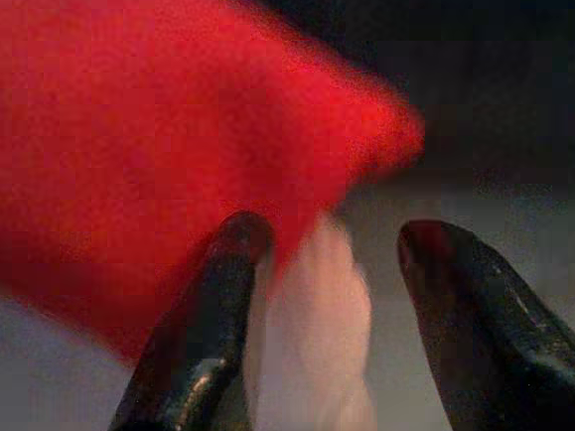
**I'd like the distance from the camera to the spot at column 441, row 340. I need it in mm. No need to be exact. Answer in JSON.**
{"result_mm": 77}

**Compared with the spot at column 210, row 199, is the spot at column 266, row 251 farther from the camera? Answer in JSON.**
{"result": false}

**Estimate the camera's range to the spot at column 65, row 258. I need it in mm. No need to be exact. Answer in JSON.**
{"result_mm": 92}

**Depth estimate for the spot at column 51, row 98, please. I need it in mm. No need to be exact. Answer in JSON.**
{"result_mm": 93}

**What is the true 3D distance from the spot at column 216, row 176 to the spot at column 65, row 258 in mm? No need to be exact. Answer in JSON.**
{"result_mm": 41}

